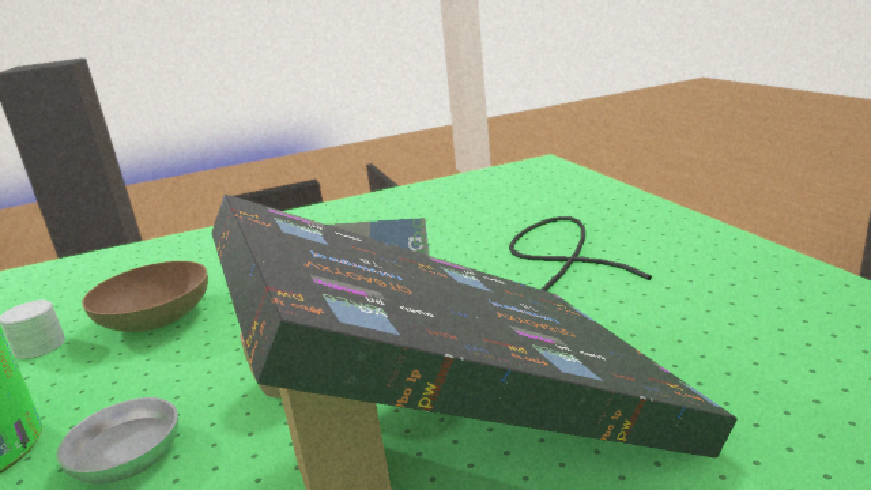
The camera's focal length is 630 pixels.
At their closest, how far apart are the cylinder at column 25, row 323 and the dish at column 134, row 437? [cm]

15 centimeters

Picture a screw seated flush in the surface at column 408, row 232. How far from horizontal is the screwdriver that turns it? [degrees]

27°

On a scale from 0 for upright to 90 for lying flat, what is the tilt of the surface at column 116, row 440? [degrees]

90°

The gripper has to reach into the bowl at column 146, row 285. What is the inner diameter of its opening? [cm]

10 centimeters

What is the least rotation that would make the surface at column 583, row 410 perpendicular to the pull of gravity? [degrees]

90°

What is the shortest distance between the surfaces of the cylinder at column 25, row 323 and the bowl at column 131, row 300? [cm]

2 centimeters

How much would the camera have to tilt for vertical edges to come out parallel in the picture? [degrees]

23°

